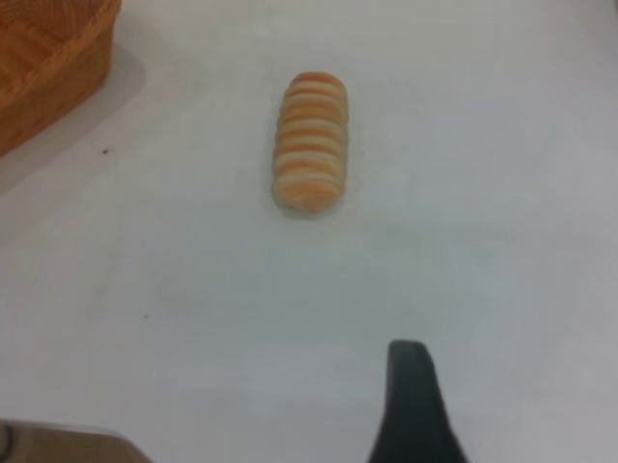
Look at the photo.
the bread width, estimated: 0.061 meters
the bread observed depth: 0.481 meters
